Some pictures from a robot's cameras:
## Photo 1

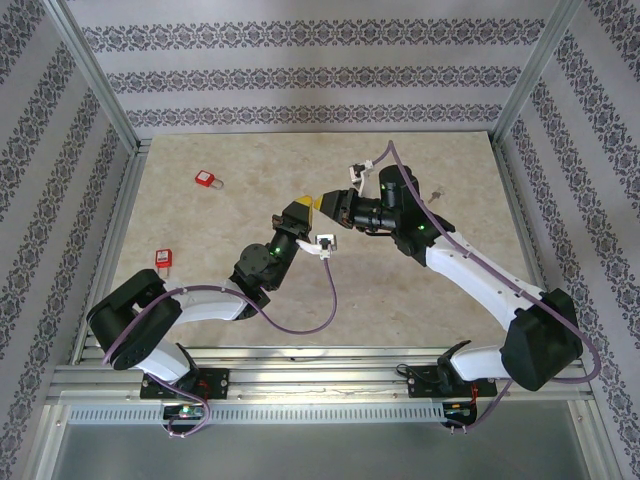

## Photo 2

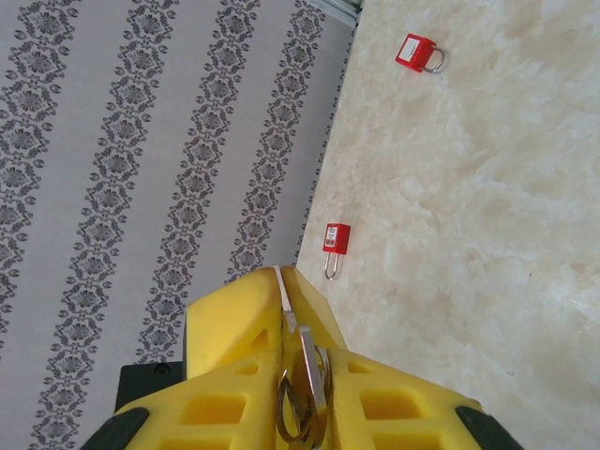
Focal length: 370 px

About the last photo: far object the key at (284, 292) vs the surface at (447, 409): The key at (284, 292).
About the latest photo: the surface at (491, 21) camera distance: 15.7 inches.
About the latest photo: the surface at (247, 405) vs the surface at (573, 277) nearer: The surface at (247, 405).
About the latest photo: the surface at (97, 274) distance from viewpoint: 24.9 inches.
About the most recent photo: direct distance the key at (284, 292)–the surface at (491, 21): 17.4 inches.
